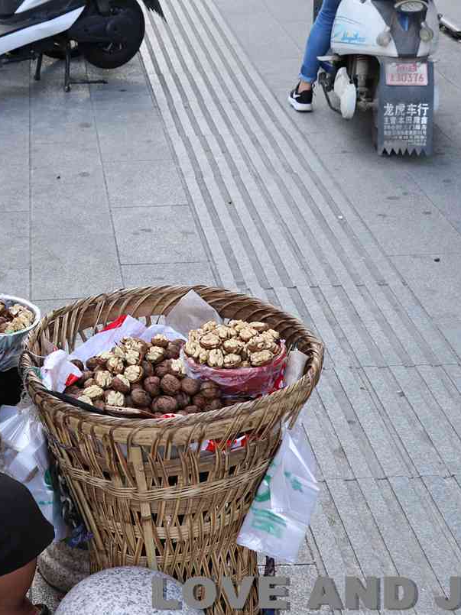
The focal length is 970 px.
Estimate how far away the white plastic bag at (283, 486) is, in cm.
241.8
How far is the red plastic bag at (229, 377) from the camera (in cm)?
247.5
